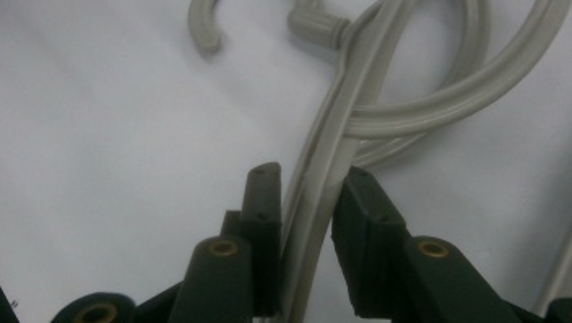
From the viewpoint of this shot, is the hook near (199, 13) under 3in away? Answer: No
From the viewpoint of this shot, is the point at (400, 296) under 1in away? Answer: No
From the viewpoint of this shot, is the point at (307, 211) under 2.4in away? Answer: No
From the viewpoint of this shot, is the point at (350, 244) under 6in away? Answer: Yes
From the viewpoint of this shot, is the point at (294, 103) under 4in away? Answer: No
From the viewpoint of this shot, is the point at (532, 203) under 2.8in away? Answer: No
